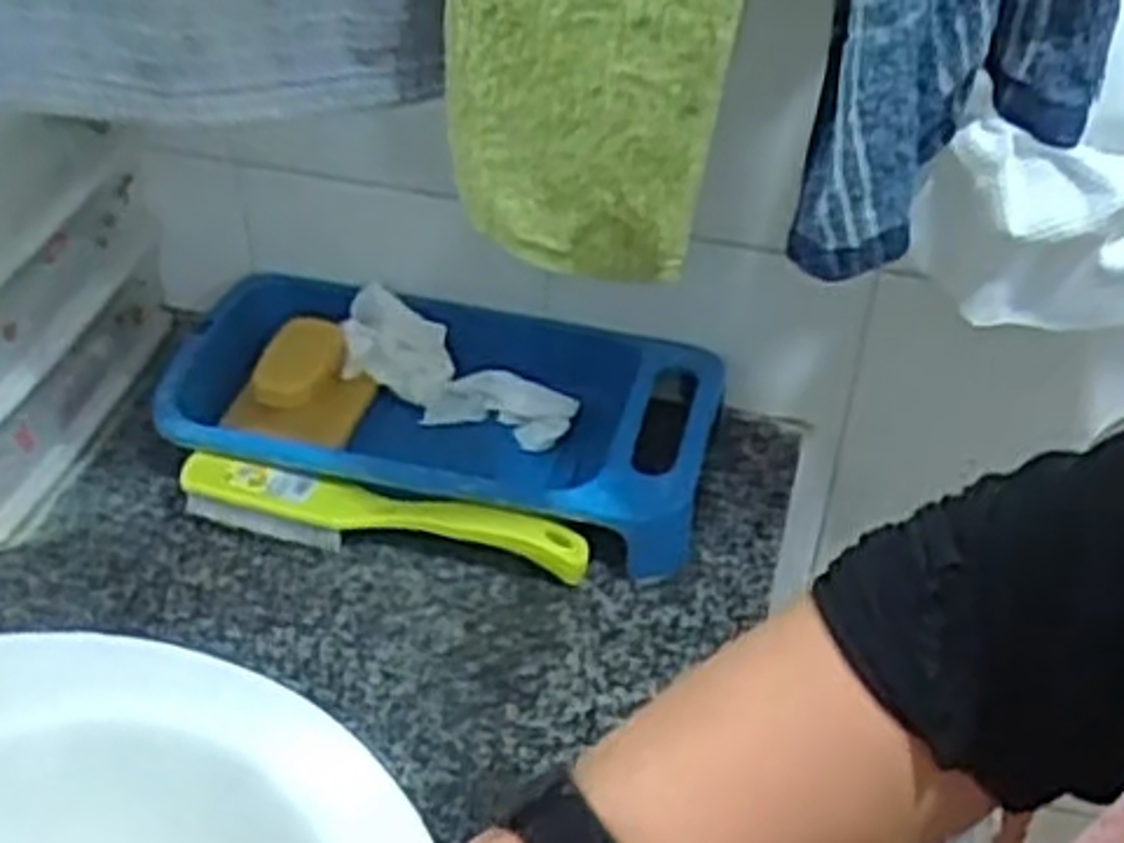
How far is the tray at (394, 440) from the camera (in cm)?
85.7
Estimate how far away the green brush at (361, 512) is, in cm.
79.2
